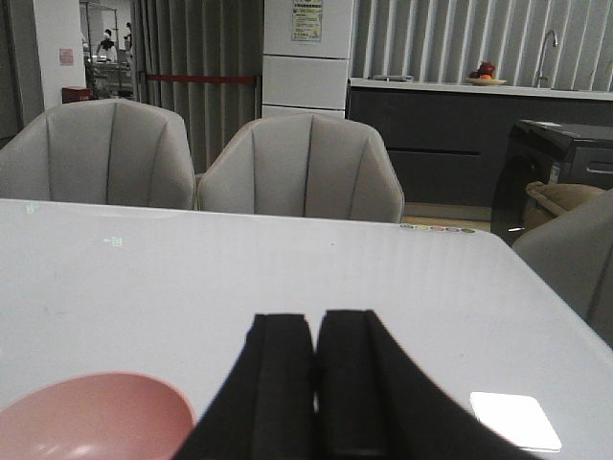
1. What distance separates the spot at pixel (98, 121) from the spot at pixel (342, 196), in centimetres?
I'd say 64.5 centimetres.
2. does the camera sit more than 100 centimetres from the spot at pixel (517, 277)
no
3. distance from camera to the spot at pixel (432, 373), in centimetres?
Roughly 45.8 centimetres.
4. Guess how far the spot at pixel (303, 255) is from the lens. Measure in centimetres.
About 72.5 centimetres from the camera.
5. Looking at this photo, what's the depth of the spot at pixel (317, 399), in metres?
Maybe 0.088 metres.
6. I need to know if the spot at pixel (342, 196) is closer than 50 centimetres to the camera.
no
